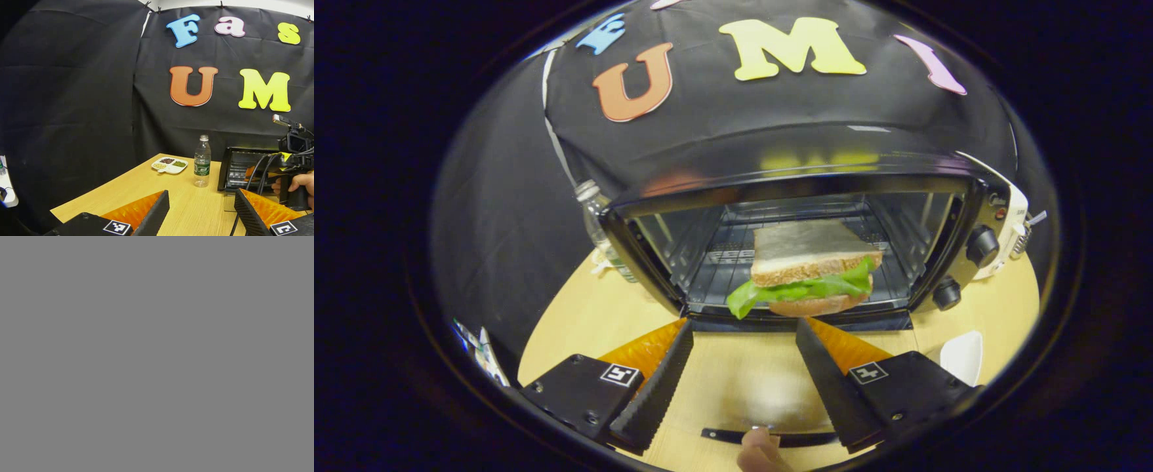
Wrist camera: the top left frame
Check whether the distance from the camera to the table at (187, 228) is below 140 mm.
No.
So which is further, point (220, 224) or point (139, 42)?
Point (139, 42).
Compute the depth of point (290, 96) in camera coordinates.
613 mm.
